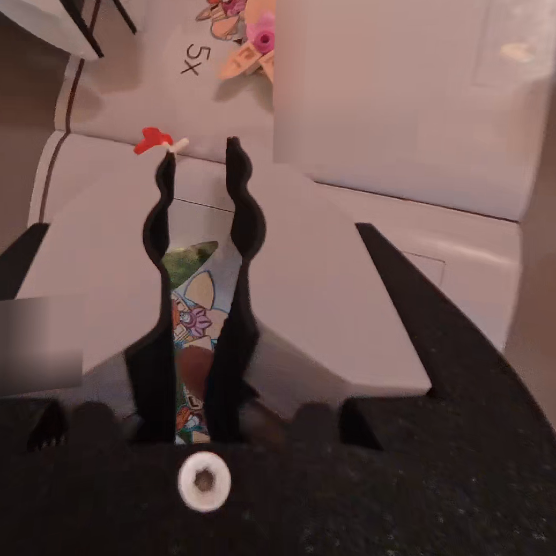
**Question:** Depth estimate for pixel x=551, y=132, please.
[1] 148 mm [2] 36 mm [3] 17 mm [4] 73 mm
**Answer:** 1

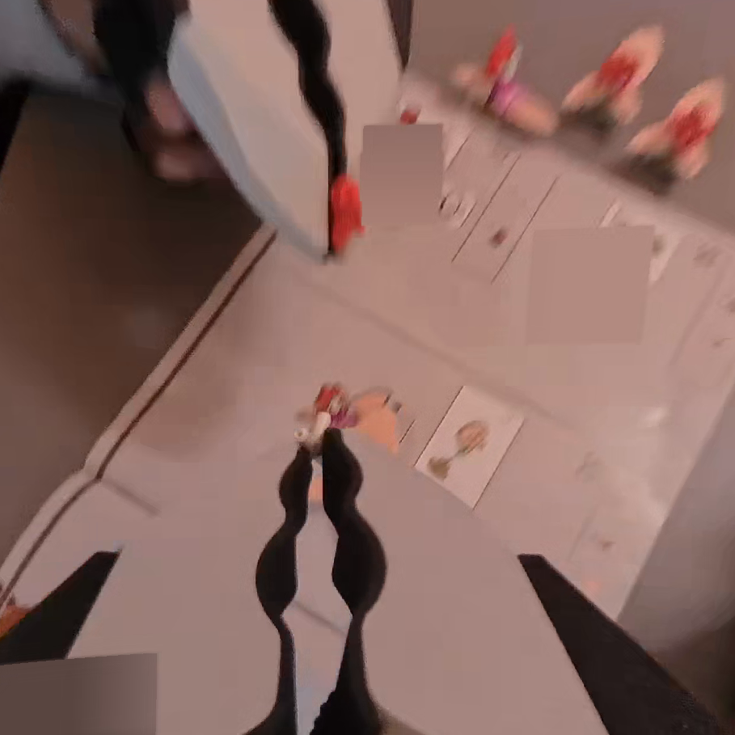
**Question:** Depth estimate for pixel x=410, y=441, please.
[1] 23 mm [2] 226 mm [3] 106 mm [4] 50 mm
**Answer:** 2

